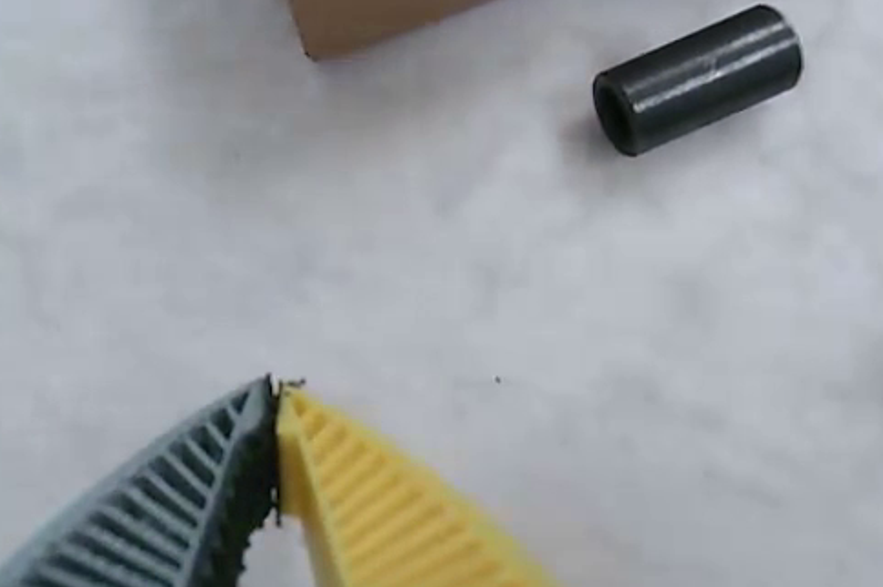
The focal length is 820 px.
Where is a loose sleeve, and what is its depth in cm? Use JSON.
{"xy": [697, 77], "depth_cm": 15.6}
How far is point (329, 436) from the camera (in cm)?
11.8
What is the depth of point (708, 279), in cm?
15.9
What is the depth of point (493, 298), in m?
0.16
